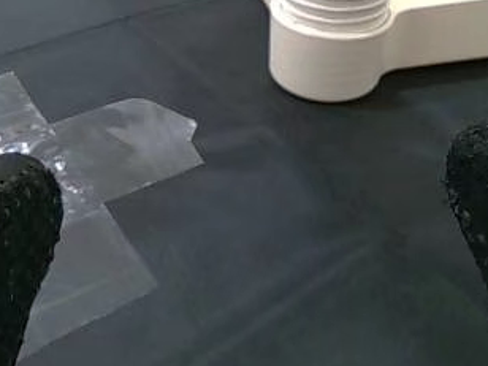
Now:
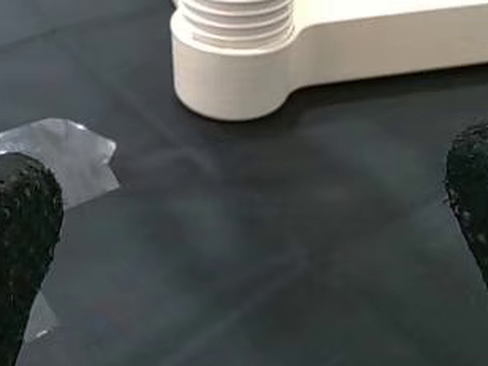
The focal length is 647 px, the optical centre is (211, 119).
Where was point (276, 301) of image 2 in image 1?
[362, 271]
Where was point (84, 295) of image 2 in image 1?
[182, 262]
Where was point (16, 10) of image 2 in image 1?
out of view
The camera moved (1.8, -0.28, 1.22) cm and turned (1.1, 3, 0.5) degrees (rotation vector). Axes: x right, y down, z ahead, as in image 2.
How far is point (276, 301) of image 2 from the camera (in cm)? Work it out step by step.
Same point in image 1: (362, 271)
Lens distortion: small
Corrected for the turn = (362, 271) rotated by (-1.1, -3, -0.5) degrees = (329, 281)
Shift in x = 329 - 276 = 53 px
Pixels from centre = 329 - 211 = 118 px
Depth = (focal length × move right - pixels from centre × move ahead) / shift = (647 × 1.8 - 118 × 1.22) / 53 = (1164.6 - 143.96) / 53 = 1020.64 / 53 = 19.3 cm
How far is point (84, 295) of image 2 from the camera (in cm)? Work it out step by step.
Same point in image 1: (182, 262)
Lens distortion: small
Corrected for the turn = (182, 262) rotated by (-1.1, -3, -0.5) degrees = (149, 276)
Shift in x = 149 - 84 = 65 px
Pixels from centre = 149 - 211 = -62 px
Depth = (focal length × move right - pixels from centre × move ahead) / shift = (647 × 1.8 - (-62) × 1.22) / 65 = (1164.6 - (-75.64)) / 65 = 1240.24 / 65 = 19.1 cm
